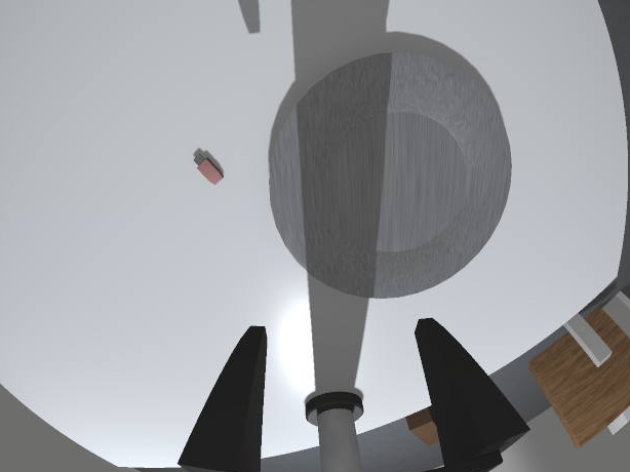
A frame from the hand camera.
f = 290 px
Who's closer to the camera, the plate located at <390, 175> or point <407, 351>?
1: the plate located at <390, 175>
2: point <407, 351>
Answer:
1
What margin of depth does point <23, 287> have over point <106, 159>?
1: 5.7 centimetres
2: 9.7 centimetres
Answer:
1
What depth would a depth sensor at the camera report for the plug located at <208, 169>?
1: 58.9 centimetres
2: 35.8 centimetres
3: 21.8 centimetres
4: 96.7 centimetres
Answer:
3
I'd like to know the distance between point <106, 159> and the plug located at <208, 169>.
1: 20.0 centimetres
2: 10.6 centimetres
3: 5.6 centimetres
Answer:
2
